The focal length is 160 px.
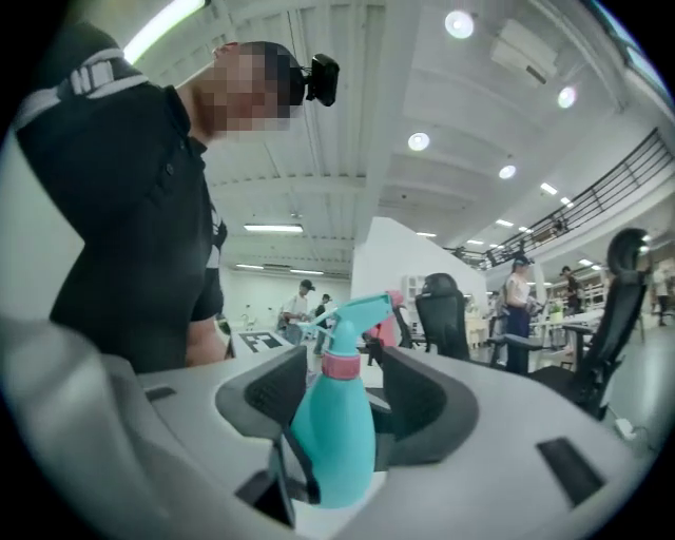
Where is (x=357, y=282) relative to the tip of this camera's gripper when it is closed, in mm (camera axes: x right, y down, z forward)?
(298, 214, 3125)

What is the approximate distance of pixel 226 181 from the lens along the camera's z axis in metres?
2.044

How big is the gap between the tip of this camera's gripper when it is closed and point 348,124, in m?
1.891

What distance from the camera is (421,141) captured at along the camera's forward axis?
3.183m

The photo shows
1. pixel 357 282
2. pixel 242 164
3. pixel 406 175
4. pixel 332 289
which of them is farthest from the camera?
pixel 332 289

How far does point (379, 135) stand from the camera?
46.62 inches

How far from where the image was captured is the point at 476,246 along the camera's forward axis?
530.4cm

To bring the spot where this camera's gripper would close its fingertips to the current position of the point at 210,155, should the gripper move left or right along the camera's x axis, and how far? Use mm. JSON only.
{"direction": "left", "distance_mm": 1781}

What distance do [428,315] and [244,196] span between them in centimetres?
313.9

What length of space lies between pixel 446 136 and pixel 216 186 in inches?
209.89

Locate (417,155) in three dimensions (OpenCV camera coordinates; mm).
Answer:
(2124, -3248, 3774)

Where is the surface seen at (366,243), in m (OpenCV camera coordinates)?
(0.539, -0.589, 3.576)

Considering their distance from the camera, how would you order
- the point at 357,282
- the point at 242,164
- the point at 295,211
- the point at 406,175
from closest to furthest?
the point at 242,164 < the point at 295,211 < the point at 357,282 < the point at 406,175

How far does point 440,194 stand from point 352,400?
21.831 feet

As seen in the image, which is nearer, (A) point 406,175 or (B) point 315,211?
(B) point 315,211

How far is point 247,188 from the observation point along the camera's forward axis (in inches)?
81.73

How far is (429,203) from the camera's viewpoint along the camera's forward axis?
549.5 cm

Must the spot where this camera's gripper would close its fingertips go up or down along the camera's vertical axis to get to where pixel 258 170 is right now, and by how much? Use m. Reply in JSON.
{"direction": "up", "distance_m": 1.437}

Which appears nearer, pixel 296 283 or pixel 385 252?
pixel 385 252

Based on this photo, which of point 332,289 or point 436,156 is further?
point 332,289

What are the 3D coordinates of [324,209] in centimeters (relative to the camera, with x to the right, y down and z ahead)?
(-32.4, -105.3, 270.9)

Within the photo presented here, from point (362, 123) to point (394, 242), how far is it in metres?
2.880

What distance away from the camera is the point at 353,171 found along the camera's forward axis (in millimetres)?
1876

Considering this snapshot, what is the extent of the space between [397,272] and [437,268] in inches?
49.29

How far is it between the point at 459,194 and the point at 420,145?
8.968ft

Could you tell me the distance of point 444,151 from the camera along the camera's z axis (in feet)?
11.357

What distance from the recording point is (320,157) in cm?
168.7
